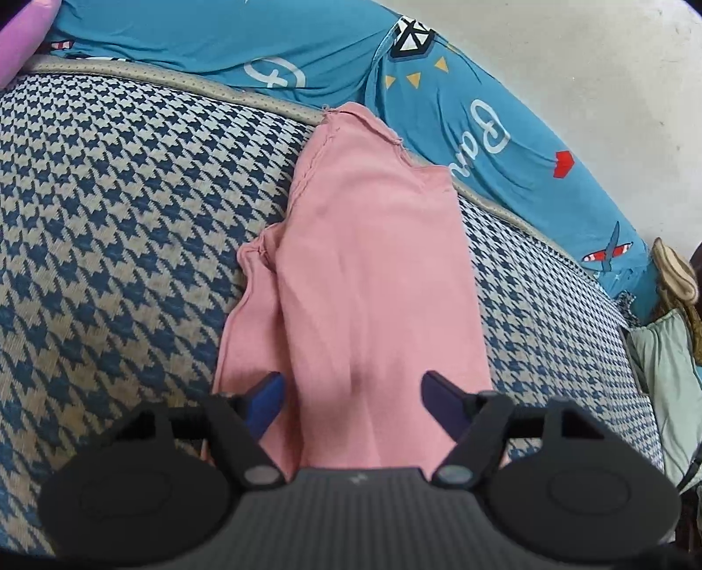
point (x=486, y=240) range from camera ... 37.5 cm
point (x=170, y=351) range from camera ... 14.5 cm
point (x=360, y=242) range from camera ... 24.7 cm
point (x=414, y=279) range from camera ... 25.9 cm
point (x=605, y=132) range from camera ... 45.5 cm
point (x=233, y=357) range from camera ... 15.8 cm
